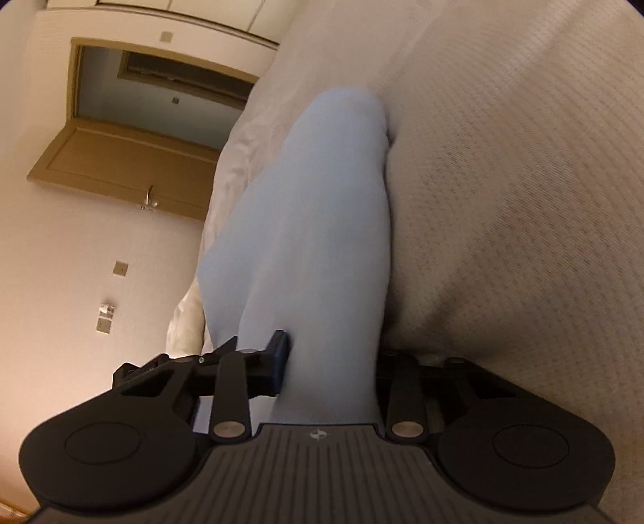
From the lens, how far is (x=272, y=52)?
1608 mm

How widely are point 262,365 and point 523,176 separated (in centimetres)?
10.6

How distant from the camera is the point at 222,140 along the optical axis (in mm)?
3148

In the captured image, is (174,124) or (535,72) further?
(174,124)

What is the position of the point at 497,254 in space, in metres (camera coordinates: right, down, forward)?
(0.056, -0.008, 0.081)

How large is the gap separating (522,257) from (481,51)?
0.343 ft

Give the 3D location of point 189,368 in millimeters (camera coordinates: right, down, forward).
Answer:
(-40, 27, 86)

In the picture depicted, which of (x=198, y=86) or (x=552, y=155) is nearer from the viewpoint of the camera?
(x=552, y=155)

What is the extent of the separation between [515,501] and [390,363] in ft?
0.212

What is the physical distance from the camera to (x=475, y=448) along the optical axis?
0.049m

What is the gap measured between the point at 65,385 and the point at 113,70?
3036 millimetres

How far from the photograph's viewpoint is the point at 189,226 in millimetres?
1964

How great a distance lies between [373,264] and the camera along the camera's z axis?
0.386 ft

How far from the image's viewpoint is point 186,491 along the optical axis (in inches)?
1.56

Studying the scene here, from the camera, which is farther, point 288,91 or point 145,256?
point 145,256

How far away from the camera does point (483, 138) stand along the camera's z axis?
3.58 inches

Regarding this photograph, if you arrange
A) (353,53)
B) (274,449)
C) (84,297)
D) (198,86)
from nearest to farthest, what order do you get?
1. (274,449)
2. (353,53)
3. (84,297)
4. (198,86)

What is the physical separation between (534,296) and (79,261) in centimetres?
211.1

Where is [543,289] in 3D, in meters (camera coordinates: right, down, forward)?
(0.063, 0.002, 0.066)

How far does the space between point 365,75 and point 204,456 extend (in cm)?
28.0

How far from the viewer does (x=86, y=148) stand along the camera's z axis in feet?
5.646

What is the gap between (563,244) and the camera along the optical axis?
0.200 ft

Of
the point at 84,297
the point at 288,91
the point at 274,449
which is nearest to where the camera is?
the point at 274,449
